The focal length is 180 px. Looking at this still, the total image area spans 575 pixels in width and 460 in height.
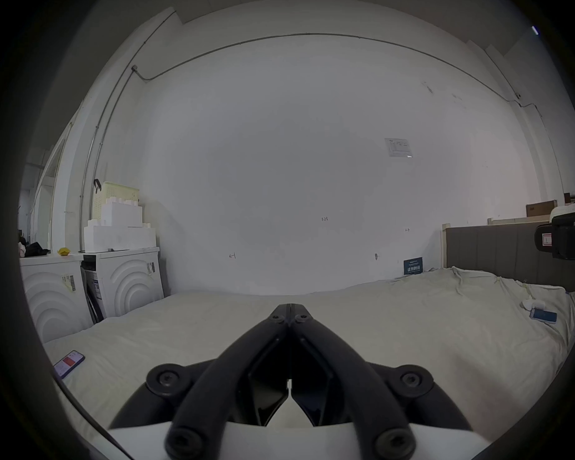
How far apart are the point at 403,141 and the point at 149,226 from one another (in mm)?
2114

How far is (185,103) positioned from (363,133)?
1684 millimetres

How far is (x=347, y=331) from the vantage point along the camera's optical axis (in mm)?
550

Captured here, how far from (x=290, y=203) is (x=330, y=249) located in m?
0.41

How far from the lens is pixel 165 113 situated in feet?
4.23

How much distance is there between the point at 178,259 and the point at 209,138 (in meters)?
1.00

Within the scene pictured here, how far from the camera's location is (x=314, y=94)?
1165mm

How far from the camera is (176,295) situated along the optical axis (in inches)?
40.33

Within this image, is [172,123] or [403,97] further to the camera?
[172,123]

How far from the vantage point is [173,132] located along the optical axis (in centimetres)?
126.7

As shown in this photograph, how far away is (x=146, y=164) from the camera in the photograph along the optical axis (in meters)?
1.29

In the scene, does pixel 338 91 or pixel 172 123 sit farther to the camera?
pixel 172 123

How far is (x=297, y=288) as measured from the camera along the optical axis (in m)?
1.14

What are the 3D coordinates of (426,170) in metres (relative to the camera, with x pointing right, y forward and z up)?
(1.116, 1.081, 0.474)

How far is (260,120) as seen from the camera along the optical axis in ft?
3.92

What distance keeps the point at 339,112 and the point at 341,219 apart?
84.1 cm

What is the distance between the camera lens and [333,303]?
84.7 cm

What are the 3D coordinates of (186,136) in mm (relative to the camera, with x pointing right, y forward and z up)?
(-881, 1249, 809)

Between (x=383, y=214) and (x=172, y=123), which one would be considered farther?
(x=172, y=123)

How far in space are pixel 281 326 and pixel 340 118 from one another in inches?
57.28

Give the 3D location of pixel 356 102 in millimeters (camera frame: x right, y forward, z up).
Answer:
(562, 1135, 1042)
